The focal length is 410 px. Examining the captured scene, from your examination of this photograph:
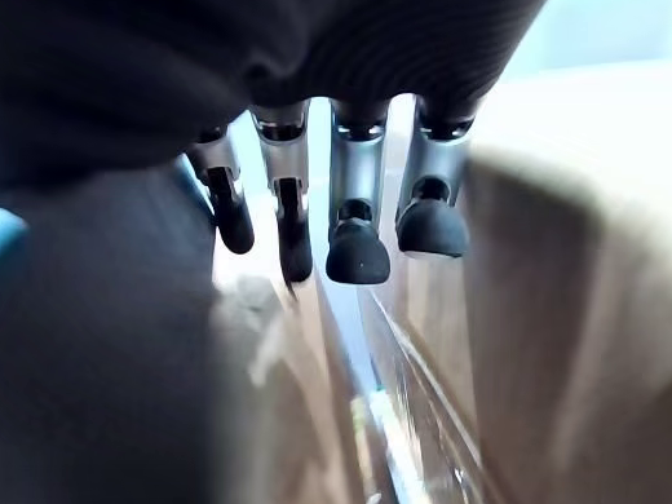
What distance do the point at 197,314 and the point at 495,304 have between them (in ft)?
0.344

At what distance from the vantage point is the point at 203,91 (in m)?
0.069

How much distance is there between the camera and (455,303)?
17.1 cm

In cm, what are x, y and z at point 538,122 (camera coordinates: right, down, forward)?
(6.5, -4.2, 13.7)

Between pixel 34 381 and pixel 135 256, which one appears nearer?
pixel 34 381

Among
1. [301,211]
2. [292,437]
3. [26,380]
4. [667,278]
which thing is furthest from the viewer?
[301,211]

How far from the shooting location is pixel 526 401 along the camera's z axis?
0.138 meters

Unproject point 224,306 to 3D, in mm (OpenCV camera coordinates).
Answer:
(-35, 17, 127)

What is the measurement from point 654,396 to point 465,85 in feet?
0.287

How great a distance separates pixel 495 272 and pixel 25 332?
137 mm

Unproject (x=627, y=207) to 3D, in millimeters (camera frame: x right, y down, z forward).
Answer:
(73, -11, 104)

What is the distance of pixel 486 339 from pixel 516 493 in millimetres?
59

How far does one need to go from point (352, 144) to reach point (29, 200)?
0.077 meters

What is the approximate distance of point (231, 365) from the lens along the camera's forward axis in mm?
120

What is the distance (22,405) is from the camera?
6.3cm

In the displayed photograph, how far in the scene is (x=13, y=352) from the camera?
0.067 m

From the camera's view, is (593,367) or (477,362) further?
(477,362)

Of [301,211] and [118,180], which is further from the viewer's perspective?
[301,211]

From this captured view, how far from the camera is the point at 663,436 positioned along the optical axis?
97mm

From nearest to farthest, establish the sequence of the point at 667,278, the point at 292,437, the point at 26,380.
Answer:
1. the point at 26,380
2. the point at 667,278
3. the point at 292,437

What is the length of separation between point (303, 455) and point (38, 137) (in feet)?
0.349

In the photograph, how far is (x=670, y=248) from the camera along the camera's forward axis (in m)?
0.095

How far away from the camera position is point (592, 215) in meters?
0.111
